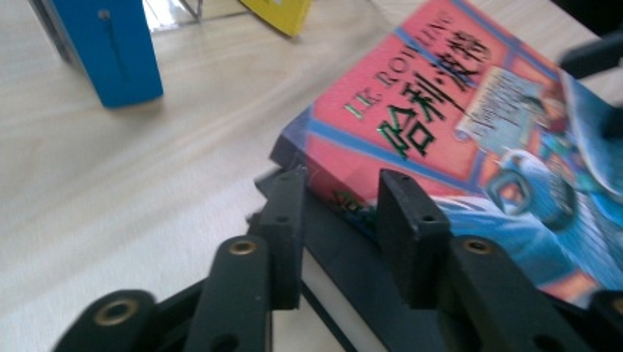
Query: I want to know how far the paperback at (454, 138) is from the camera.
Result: approximately 0.138 meters
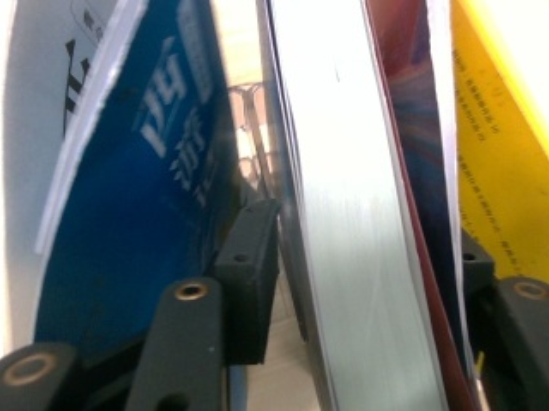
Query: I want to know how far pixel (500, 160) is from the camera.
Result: approximately 0.105 meters
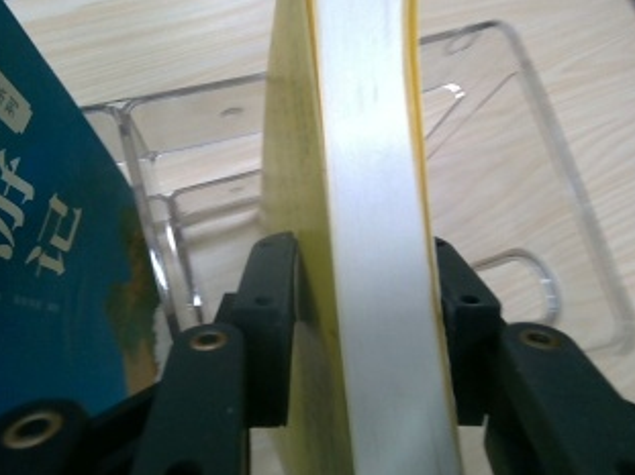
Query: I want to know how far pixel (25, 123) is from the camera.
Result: approximately 0.104 meters
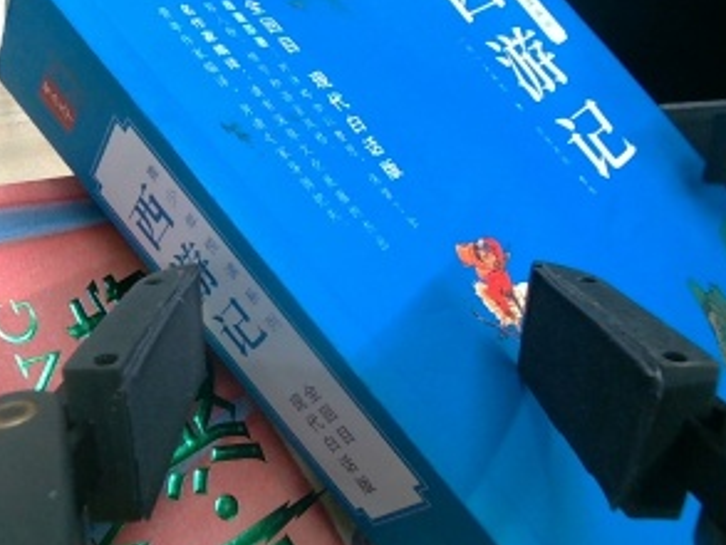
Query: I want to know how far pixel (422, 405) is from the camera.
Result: approximately 0.085 meters
